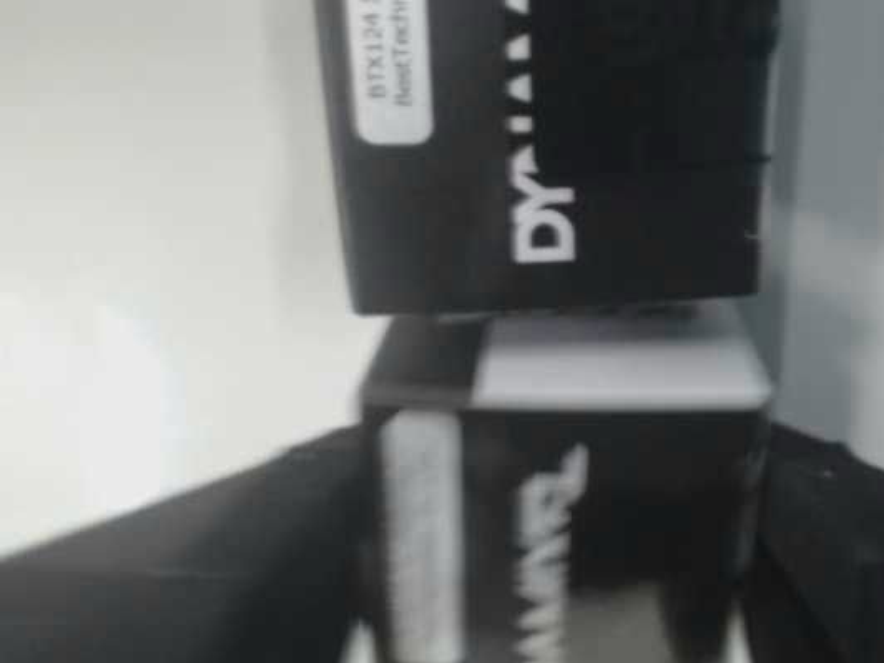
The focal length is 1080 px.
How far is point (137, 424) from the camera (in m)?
0.187
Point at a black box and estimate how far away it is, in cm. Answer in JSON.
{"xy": [540, 153], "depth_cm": 11.5}
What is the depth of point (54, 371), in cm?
18.2
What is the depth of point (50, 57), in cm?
16.2
